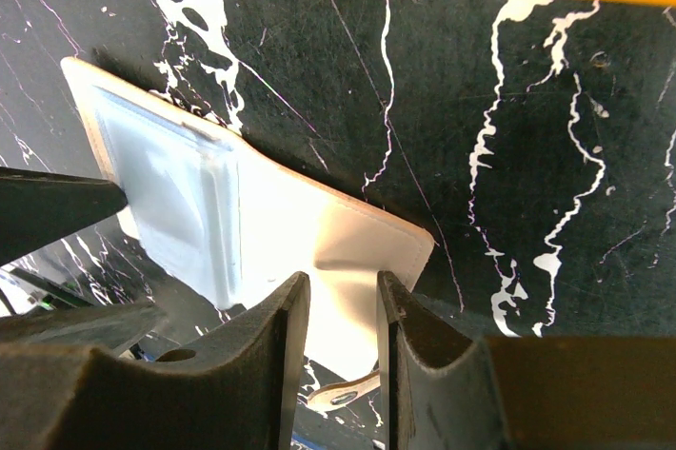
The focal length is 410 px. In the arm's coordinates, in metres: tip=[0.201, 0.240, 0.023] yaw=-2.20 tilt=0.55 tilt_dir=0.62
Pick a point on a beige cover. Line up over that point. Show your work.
Beige cover: at (317, 232)
Spot straight below the gripper: (348, 269)
Offset right in the image ≈ -0.012 m
Offset up in the image ≈ 0.013 m
Image right, in the arm's axes = (cos(yaw), sin(yaw)) = (cos(-2.20), sin(-2.20)) = (-0.589, -0.808)
Image up, in the arm's axes = (-sin(yaw), cos(yaw)) = (0.808, -0.589)
Move = offset right × image right + offset up × image up = -0.012 × (-0.589, -0.808) + 0.013 × (0.808, -0.589) = (0.018, 0.002) m
Goal = tip + move = (0.201, 0.240) + (0.018, 0.002) = (0.219, 0.242) m
Length of the move = √(0.018² + 0.002²) = 0.018 m
Already lined up (within 0.02 m)? 0.018 < 0.02, so yes
